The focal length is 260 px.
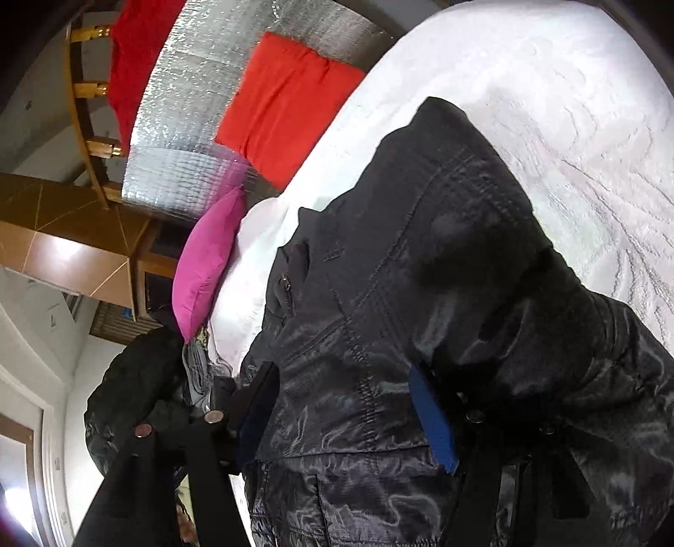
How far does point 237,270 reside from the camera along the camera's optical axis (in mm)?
578

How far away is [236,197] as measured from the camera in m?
0.72

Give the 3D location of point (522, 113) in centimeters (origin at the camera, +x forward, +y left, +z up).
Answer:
(11.4, -12.8, 13.0)

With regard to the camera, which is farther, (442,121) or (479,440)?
(442,121)

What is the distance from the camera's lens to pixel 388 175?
0.18 metres

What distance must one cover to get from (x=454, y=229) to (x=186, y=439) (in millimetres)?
148

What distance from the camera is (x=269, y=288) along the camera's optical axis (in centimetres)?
40.3

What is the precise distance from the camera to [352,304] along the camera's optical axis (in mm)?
195

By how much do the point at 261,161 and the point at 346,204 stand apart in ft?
1.78

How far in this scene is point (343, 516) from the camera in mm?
148

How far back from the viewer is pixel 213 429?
67mm

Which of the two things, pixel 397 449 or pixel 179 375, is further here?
pixel 179 375

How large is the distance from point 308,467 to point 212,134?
948mm

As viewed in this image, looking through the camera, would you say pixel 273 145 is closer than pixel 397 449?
No

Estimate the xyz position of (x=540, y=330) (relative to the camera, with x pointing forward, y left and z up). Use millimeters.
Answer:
(79, -78, -13)

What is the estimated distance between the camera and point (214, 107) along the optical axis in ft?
1.96

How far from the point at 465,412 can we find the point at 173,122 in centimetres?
100.8

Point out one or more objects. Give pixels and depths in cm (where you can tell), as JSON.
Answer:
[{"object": "silver foil panel", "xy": [198, 122], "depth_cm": 62.3}, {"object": "wooden pillar", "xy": [63, 253]}, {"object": "jacket", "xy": [421, 295], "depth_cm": 13.9}]
